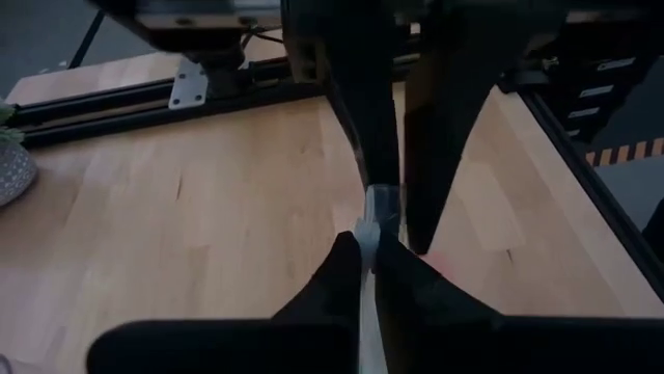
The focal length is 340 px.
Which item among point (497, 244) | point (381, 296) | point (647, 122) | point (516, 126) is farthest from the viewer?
point (647, 122)

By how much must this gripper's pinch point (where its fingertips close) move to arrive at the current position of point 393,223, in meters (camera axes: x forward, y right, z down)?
(0.004, 0.010, -0.008)

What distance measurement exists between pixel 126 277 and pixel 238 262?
11.6cm

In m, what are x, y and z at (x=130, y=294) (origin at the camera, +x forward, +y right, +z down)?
(0.322, -0.198, 0.101)

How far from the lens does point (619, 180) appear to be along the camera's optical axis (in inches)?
43.89

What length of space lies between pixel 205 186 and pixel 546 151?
381 mm

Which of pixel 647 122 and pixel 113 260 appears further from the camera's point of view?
pixel 647 122

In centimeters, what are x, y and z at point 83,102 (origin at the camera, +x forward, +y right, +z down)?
(47.2, -35.6, -12.4)

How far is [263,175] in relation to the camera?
0.387 m

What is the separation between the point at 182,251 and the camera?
1.123 ft

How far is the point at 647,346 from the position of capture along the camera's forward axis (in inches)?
1.40

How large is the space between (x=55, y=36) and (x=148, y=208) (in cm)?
271.8

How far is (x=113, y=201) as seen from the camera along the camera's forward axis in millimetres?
391

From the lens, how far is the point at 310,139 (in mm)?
409

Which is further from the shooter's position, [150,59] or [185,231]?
[150,59]

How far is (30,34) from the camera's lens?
229.4 cm

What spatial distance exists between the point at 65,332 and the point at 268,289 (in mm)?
193

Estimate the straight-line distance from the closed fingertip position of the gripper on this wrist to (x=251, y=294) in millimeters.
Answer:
230

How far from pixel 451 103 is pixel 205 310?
0.937 ft

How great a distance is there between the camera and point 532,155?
0.360m

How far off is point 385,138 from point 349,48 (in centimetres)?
3.0

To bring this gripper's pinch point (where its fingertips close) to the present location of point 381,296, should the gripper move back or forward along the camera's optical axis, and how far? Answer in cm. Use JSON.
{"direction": "back", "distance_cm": 2.4}

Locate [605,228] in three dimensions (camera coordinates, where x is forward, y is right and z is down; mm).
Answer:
(305, 249, 35)

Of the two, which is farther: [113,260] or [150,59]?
[150,59]

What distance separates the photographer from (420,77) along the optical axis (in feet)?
0.385

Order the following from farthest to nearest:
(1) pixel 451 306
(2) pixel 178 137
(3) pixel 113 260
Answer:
1. (2) pixel 178 137
2. (3) pixel 113 260
3. (1) pixel 451 306

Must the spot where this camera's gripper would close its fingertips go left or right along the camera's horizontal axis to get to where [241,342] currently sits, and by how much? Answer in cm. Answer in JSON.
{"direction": "left", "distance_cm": 2.0}
